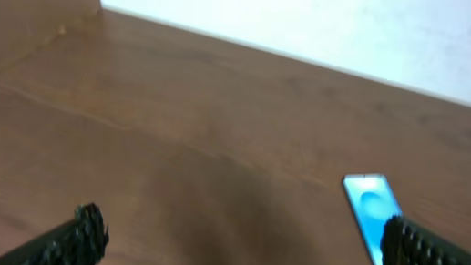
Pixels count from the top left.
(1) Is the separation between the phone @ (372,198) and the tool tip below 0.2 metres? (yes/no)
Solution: No
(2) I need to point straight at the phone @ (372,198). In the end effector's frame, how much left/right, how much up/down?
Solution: 0.198 metres right and 0.227 metres down
